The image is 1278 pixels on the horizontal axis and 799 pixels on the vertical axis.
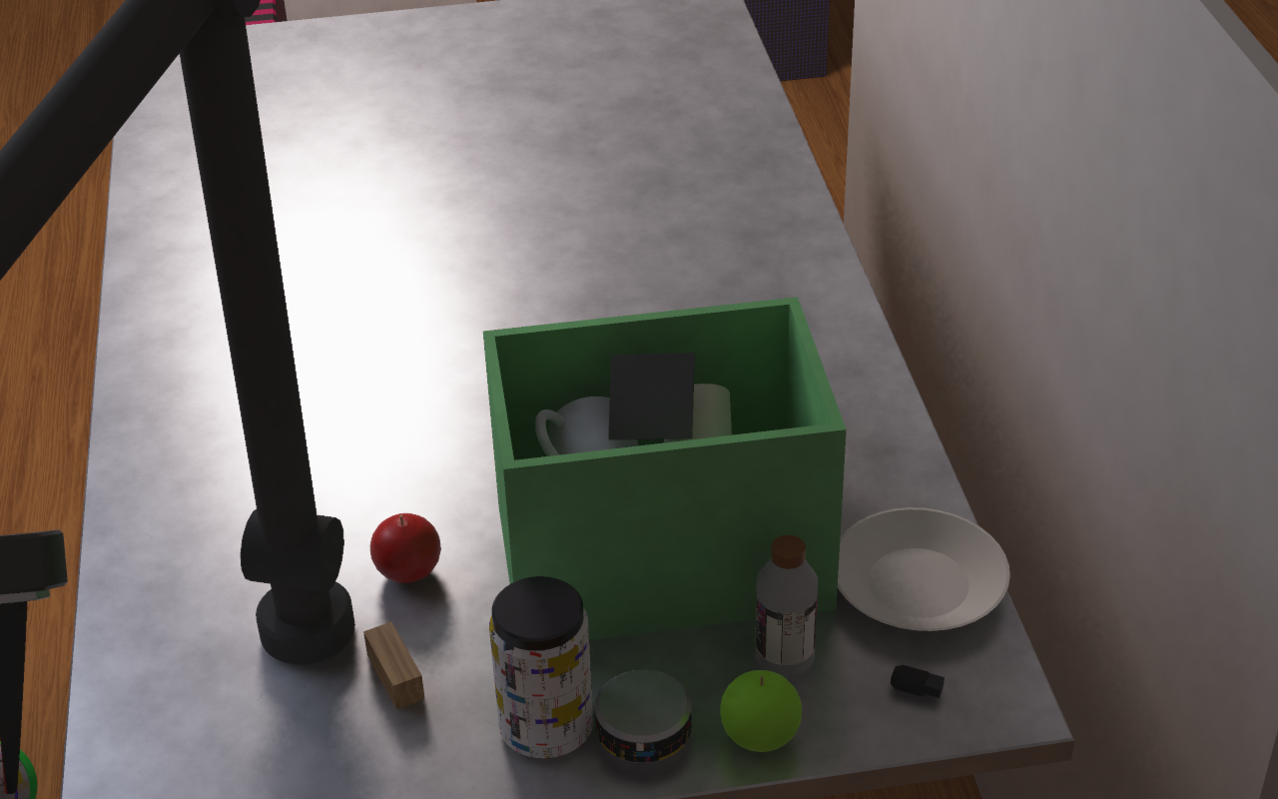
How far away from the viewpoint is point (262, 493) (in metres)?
1.712

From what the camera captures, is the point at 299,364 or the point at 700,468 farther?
the point at 299,364

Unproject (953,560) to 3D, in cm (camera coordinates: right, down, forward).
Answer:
(30.2, 15.5, 189.5)

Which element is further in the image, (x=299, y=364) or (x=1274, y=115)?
(x=299, y=364)

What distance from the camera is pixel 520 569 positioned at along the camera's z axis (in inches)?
69.33

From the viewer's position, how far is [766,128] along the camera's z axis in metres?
2.531

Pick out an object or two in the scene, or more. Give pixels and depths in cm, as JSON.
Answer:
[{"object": "plate", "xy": [922, 569], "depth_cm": 188.7}, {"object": "plug", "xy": [917, 681], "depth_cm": 175.8}]

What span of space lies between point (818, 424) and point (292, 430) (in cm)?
47.1

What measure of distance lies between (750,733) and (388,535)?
407mm

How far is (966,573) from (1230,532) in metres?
0.246

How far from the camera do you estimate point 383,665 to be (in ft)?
5.801

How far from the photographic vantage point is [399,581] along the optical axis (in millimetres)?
1876

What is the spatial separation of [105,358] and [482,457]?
1.532ft

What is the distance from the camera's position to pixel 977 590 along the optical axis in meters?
1.857

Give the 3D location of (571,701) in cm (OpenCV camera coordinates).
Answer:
(-5.7, 25.8, 168.0)

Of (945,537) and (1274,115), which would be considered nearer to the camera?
(1274,115)

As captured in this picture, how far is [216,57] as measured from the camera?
4.784 feet

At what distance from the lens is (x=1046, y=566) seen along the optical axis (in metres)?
2.346
